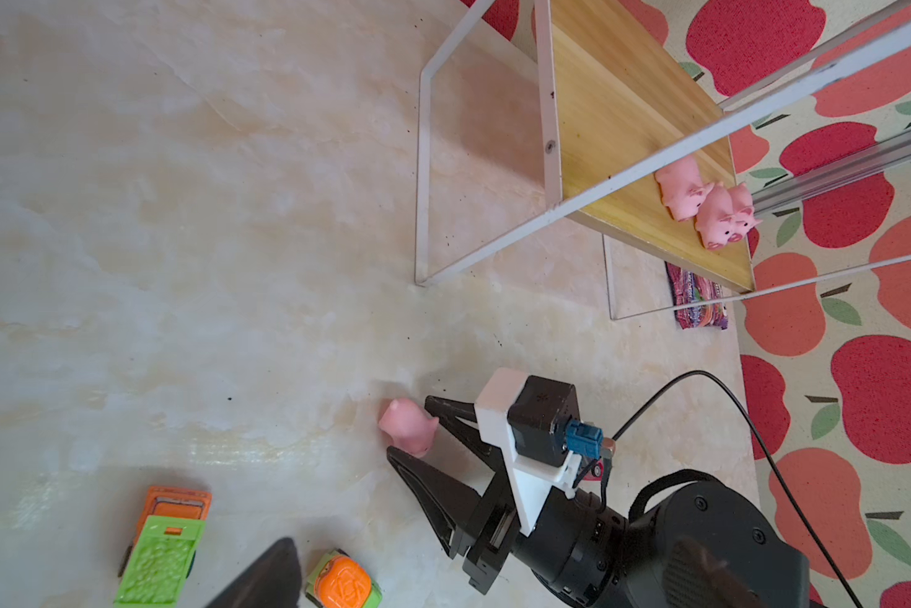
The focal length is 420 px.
If objects were handed over in order from the top of the image to the bottom, which of the orange car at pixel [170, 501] or the pig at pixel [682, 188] would be handed over last? the orange car
If the pig and the orange car were packed into a tray keeping their left-to-right order from the photo, which end would the orange car go in, left or right? left
If the orange car is towed to the right on screen, is it being pulled toward the pig? yes
